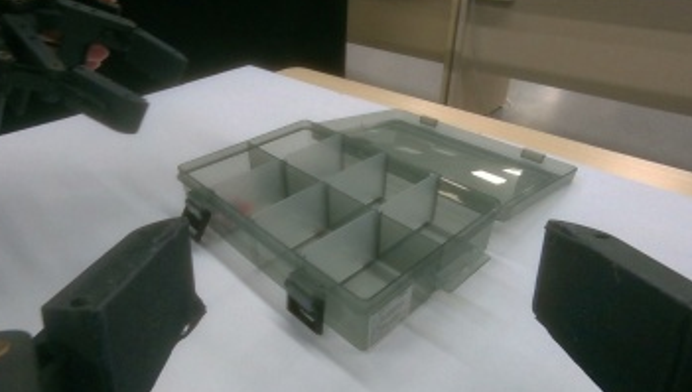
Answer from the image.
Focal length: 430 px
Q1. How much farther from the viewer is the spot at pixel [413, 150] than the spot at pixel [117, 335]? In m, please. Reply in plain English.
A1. About 0.359 meters further away.

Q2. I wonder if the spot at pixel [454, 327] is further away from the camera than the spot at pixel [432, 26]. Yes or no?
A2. No

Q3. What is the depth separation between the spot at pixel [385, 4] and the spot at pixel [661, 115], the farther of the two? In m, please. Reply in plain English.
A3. Around 0.329 meters deeper.

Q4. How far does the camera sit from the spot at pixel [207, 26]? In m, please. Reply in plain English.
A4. It's 1.111 meters away.

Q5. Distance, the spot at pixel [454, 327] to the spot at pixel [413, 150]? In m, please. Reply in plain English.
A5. Approximately 0.214 meters.

